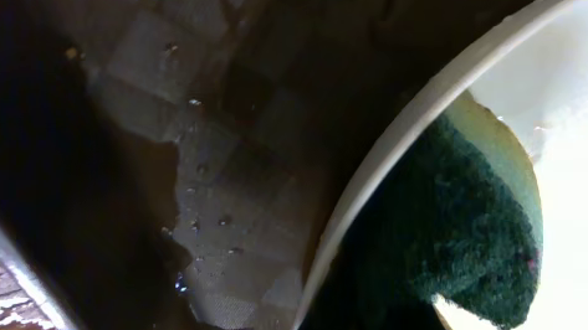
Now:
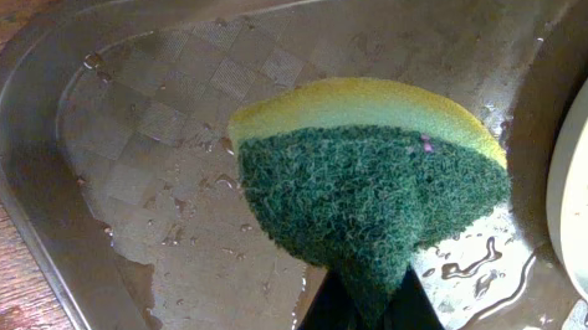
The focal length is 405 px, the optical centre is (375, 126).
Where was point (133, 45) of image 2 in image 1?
out of view
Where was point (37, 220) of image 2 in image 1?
out of view
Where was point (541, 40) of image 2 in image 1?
out of view
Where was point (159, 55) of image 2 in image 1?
out of view
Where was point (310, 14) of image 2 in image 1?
out of view
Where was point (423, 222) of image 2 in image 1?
moved
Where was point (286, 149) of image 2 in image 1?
moved
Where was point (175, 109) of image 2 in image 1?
out of view
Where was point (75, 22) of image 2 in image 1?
out of view
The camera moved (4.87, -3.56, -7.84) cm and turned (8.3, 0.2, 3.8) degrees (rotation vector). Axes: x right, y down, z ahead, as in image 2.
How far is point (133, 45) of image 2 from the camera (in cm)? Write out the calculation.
In image 1: out of view, so can't triangulate
Depth by eye: about 12.9 cm
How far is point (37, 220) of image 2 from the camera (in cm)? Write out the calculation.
In image 1: out of view, so can't triangulate
Depth by eye: about 13.3 cm
